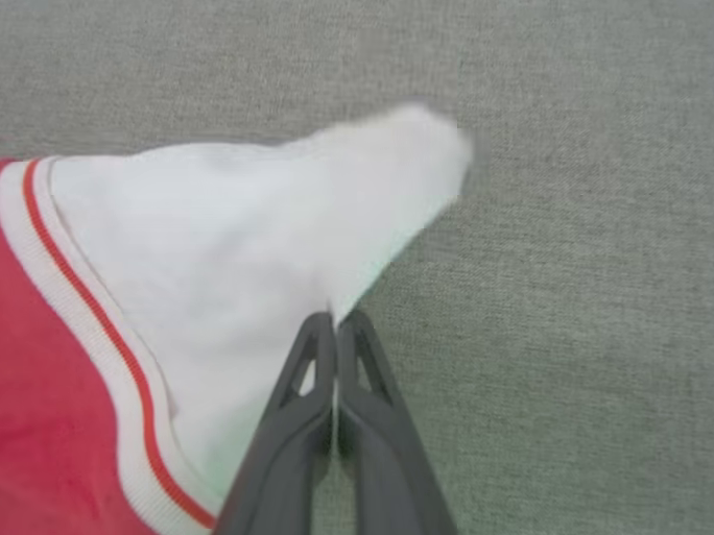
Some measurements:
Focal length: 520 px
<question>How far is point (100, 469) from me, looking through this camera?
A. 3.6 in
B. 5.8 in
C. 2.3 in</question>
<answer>B.</answer>
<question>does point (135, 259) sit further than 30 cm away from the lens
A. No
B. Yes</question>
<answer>A.</answer>
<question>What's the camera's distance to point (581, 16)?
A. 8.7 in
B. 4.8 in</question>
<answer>A.</answer>
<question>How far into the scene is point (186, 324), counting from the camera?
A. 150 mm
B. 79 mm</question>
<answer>A.</answer>
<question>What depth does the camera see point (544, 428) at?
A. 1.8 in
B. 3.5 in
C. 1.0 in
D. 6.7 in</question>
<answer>D.</answer>
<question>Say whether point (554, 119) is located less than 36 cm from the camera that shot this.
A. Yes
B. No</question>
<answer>A.</answer>
